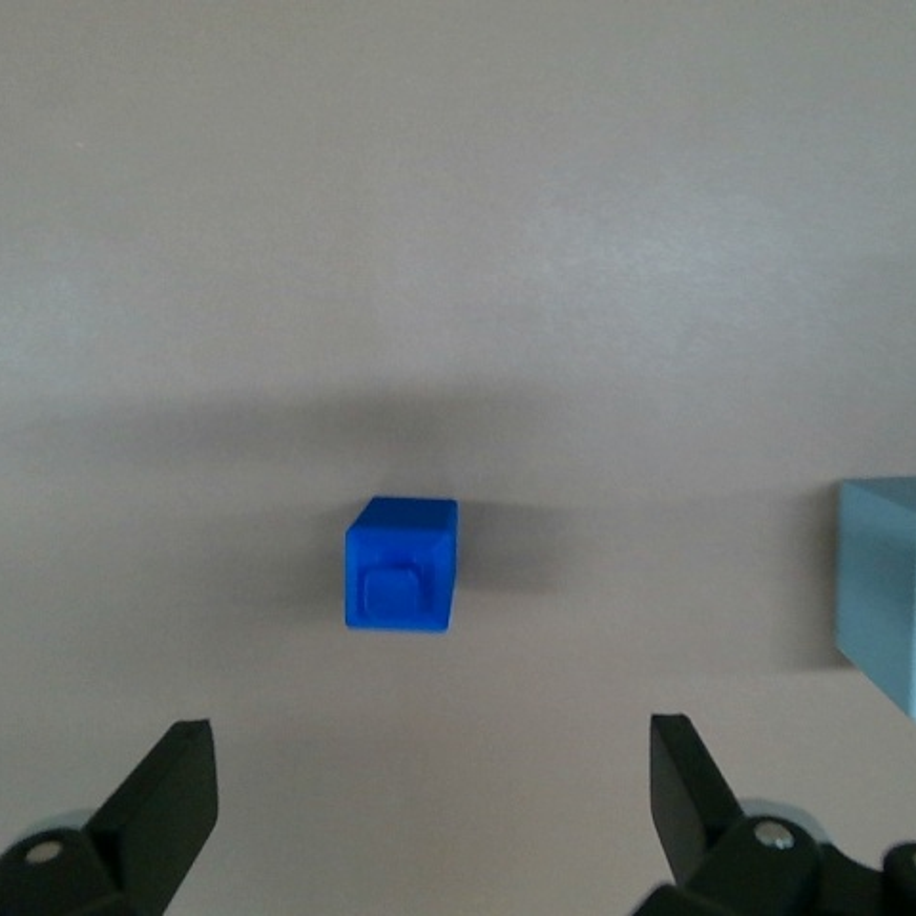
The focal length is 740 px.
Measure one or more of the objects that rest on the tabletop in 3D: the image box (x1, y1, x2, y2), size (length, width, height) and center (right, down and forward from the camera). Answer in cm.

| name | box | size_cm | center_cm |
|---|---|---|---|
| blue cube | [345, 496, 458, 632] | [4.7, 4.6, 7.6] | [-2.2, 4.6, 34.6] |

